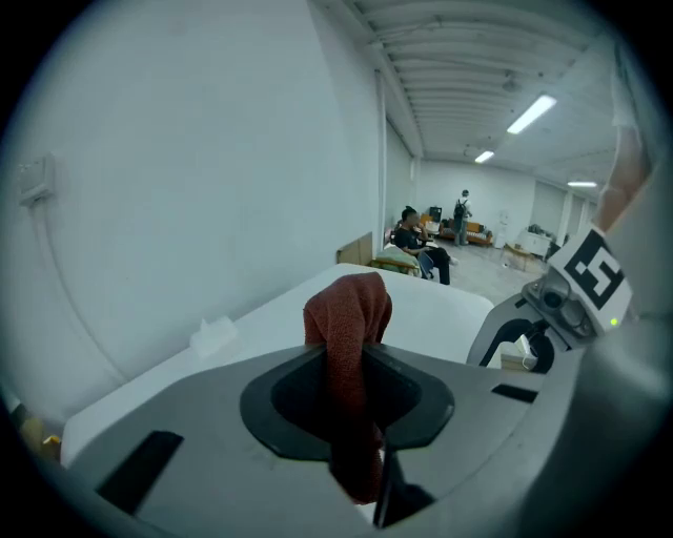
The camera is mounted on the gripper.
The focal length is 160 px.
In three-dimensional space, how far apart are the cloth located at 348,310 and the surface at 474,313?
a. 44.3 cm
b. 83.9 cm
a
Relative to the camera, is the surface at 415,345 nearer than the surface at 351,295?
a. No
b. Yes
a
Range to the surface at 289,255?
a. 64.3 cm
b. 97.5 cm
a
Please tell me the depth of the cloth located at 348,310 as seen from the camera.
a. 1.5 cm
b. 10.5 cm
c. 5.5 cm
d. 2.9 cm
b
How far is the surface at 374,364 from where the picture was taken?
a. 8.2 cm
b. 16.5 cm
a
For this image, determine the depth of the surface at 280,304.
a. 23.1 cm
b. 11.9 cm
c. 44.8 cm
c
